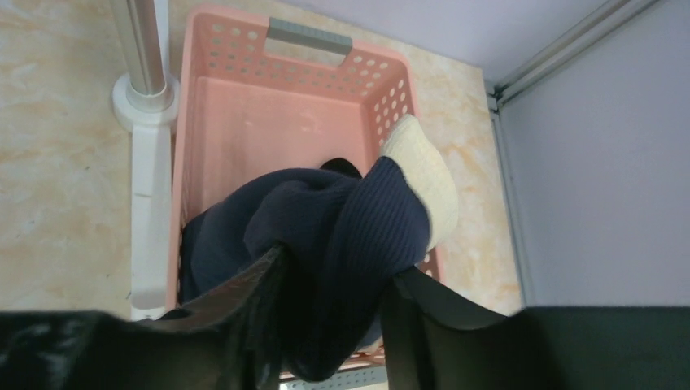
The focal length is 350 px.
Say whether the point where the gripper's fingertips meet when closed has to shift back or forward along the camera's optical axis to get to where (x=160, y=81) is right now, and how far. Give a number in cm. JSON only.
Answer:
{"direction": "forward", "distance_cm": 12.5}

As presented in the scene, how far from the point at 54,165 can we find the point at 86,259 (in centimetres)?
8.1

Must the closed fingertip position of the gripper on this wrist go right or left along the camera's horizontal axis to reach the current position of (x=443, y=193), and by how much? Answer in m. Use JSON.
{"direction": "right", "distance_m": 0.040}

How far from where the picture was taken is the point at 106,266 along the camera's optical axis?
0.27 m

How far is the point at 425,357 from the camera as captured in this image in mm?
66

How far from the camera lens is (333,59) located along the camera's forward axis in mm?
353

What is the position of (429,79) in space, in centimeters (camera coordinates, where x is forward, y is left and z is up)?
(49.1, -11.7, 16.5)

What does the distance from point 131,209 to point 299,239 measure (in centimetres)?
21.6

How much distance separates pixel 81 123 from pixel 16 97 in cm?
4.8

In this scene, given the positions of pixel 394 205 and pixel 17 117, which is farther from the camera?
pixel 17 117

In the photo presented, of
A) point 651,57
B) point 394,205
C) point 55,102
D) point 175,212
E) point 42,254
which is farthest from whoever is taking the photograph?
point 651,57

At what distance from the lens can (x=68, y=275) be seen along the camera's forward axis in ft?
0.85

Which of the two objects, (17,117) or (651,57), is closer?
(17,117)

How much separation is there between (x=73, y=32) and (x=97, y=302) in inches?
9.50

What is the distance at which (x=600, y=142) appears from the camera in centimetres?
44.9

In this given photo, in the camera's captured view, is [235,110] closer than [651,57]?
Yes

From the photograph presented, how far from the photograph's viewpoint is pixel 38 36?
302 mm

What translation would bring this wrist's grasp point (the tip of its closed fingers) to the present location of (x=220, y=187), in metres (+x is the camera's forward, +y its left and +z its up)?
(0.174, 0.111, 0.030)

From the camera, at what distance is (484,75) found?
56.4 cm

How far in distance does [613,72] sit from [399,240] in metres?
0.49

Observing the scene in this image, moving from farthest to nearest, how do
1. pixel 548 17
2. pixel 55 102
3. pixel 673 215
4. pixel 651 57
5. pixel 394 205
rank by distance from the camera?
1. pixel 548 17
2. pixel 651 57
3. pixel 673 215
4. pixel 55 102
5. pixel 394 205

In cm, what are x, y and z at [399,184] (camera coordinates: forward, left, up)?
(11.7, -1.8, 0.4)

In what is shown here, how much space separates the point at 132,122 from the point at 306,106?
0.17 metres

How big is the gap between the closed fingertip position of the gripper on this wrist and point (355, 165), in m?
0.25

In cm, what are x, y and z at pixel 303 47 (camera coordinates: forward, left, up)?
(33.2, 4.0, 14.2)

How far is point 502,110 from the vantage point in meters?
0.58

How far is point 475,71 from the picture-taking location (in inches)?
21.24
